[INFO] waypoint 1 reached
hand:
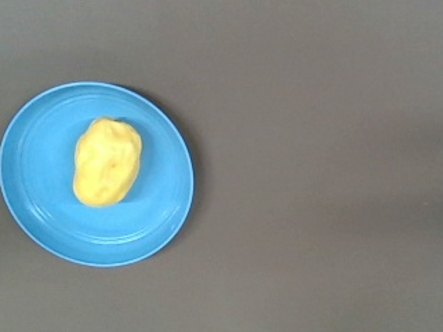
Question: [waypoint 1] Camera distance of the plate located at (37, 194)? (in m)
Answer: Somewhere near 0.578 meters.

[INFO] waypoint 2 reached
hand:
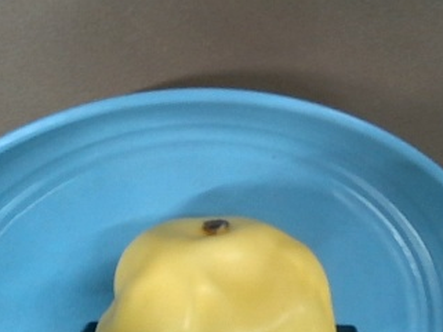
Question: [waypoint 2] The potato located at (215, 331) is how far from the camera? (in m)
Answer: It's roughly 0.116 meters from the lens.

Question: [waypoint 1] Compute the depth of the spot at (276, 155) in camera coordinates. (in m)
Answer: It's roughly 0.553 meters from the lens.

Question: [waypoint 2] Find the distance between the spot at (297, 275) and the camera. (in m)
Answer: The depth is 0.126 meters.

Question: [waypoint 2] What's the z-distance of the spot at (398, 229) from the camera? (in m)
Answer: About 0.152 meters.

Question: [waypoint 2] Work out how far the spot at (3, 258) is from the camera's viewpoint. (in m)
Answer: Around 0.155 meters.

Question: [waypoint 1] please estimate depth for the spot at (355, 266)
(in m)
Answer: About 0.582 meters.

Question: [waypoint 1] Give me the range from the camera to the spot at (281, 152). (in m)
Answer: I'd say 0.552 meters.

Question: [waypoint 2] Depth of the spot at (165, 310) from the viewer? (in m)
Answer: That's 0.120 meters.

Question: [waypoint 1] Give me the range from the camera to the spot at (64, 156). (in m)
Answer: It's about 0.565 meters away.

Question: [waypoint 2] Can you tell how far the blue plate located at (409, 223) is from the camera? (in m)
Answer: About 0.151 meters from the camera.

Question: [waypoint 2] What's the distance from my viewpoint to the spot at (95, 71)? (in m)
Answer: I'd say 0.145 meters.

